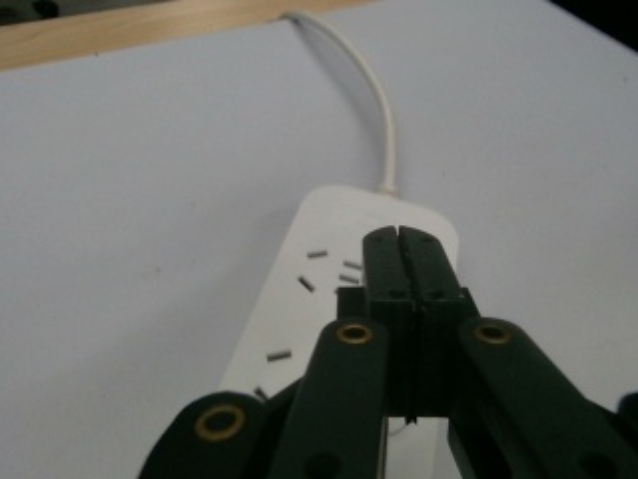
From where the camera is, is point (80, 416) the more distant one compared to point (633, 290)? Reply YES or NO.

NO

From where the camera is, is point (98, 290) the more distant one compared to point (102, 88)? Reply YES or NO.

NO

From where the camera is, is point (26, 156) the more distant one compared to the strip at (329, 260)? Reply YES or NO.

YES

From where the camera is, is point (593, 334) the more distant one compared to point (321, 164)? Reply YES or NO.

NO

